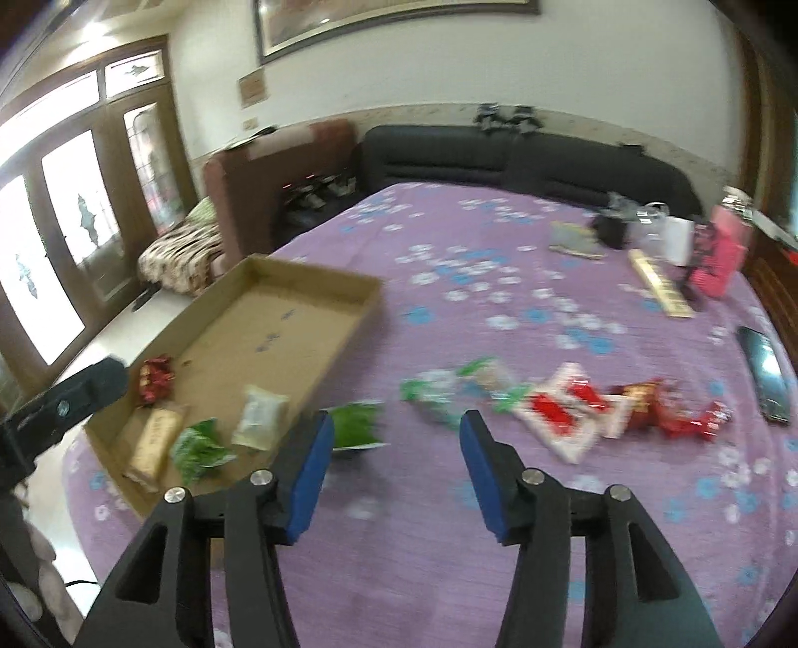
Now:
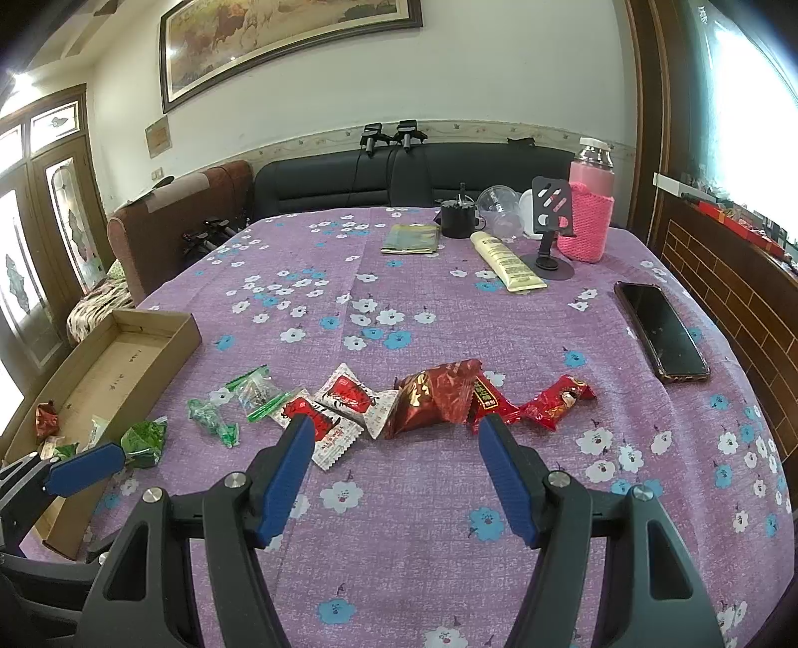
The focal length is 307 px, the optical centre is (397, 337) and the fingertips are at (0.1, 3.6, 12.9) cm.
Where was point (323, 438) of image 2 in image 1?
[571, 435]
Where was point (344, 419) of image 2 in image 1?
[588, 418]
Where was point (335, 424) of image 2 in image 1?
[580, 422]
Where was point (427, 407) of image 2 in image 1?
[646, 414]
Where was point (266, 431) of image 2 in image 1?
[506, 423]
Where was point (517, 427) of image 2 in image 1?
[689, 437]
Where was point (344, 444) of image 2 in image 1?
[591, 441]
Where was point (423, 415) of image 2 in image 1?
[641, 421]
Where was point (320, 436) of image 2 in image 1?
[567, 433]
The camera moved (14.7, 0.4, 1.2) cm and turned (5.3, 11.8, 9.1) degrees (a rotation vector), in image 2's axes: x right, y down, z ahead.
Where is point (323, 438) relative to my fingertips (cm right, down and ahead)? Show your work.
In image 1: (571, 435)
Lens distortion: too large to triangulate
Depth ≈ 19.6 cm
Right of the camera ≈ -5.0 cm
Down from the camera ≈ 6.9 cm
From the fingertips = (right, down, depth) − fingertips = (-5.0, 6.9, 19.6) − (0.1, 3.6, 12.9) = (-5.1, 3.3, 6.7) cm
Would closing now pinch that exact spot? no
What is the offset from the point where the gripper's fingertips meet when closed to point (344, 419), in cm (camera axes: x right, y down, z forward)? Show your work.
In image 1: (588, 418)
Lens distortion: too large to triangulate
Depth ≈ 20.4 cm
Right of the camera ≈ -3.7 cm
Down from the camera ≈ 5.6 cm
From the fingertips = (right, down, depth) − fingertips = (-3.7, 5.6, 20.4) − (0.1, 3.6, 12.9) = (-3.8, 2.0, 7.5) cm
Would closing now pinch that exact spot? no
